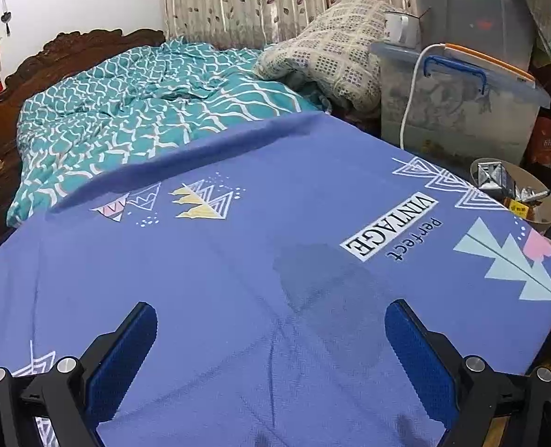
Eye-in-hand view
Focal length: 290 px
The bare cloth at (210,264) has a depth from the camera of thirty-one centimetres.
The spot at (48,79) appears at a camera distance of one hundred thirty-six centimetres.
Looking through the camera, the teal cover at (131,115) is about ninety-three centimetres away.
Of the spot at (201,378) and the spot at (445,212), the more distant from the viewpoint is the spot at (445,212).
